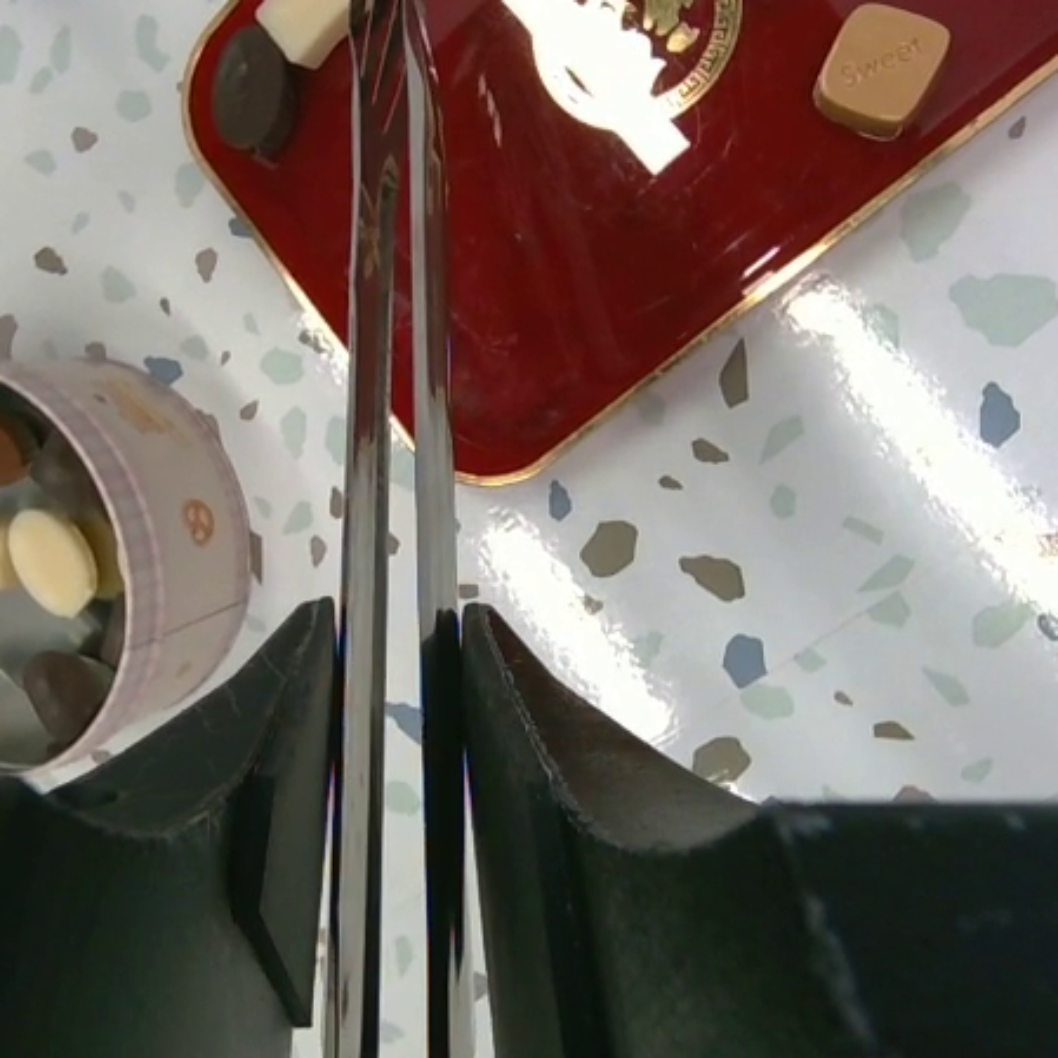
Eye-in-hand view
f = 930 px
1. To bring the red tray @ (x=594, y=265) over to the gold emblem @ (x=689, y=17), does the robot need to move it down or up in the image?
Up.
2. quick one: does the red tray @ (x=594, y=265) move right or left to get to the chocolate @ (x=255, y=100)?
Left.
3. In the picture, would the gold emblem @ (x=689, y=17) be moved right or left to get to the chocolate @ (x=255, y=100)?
Left.
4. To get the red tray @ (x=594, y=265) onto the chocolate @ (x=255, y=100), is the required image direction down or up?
Up.
